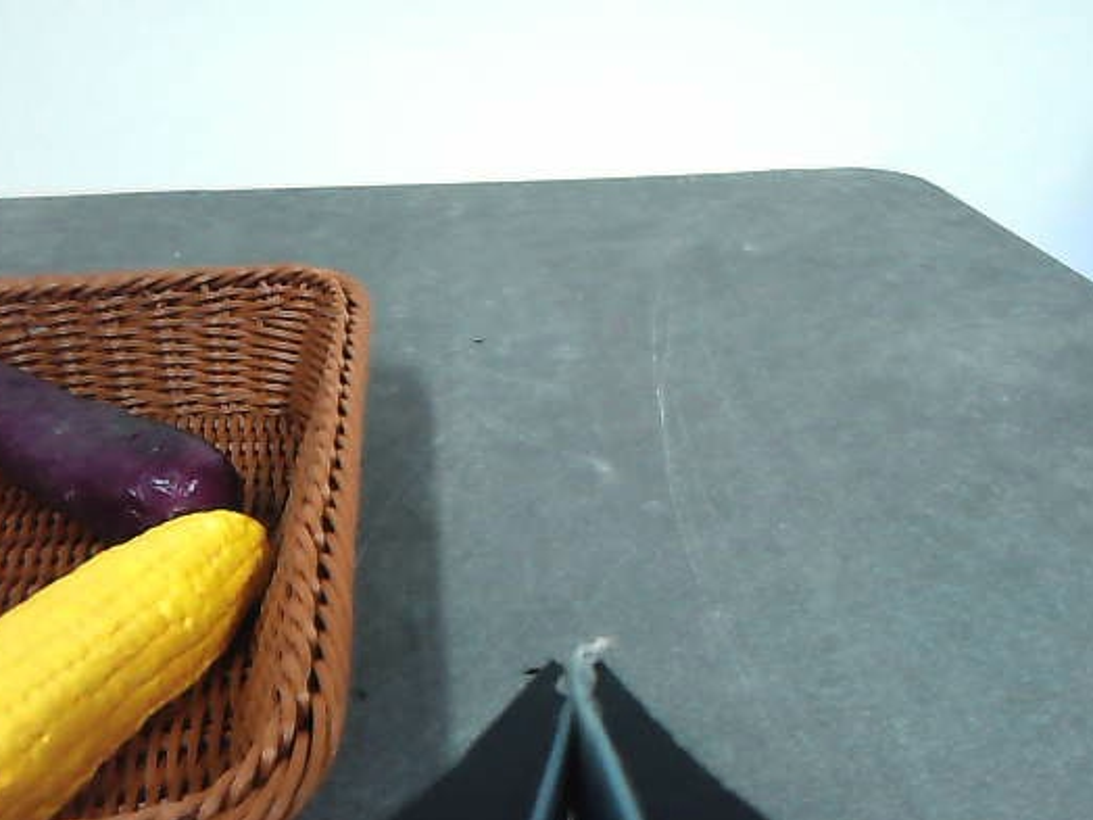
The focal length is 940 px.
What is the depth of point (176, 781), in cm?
24.1
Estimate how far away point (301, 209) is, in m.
0.652
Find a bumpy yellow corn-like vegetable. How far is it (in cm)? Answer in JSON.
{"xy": [57, 666], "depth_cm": 21.9}
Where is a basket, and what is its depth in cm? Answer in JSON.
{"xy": [311, 522], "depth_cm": 25.0}
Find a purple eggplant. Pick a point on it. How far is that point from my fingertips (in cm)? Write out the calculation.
Where the fingertips would meet: pixel (585, 679), depth ≈ 13.4 cm
Purple eggplant: pixel (78, 447), depth ≈ 29.9 cm
Forward = object depth - fingertip depth = 29.9 - 13.4 = 16.5 cm
Right of the fingertips ≈ -16.0 cm
Down from the fingertips ≈ -4.2 cm
Distance = √(forward² + right² + down²) = √(16.5² + (-16.0)² + (-4.2)²) = 23.4 cm
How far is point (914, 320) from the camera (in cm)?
51.6
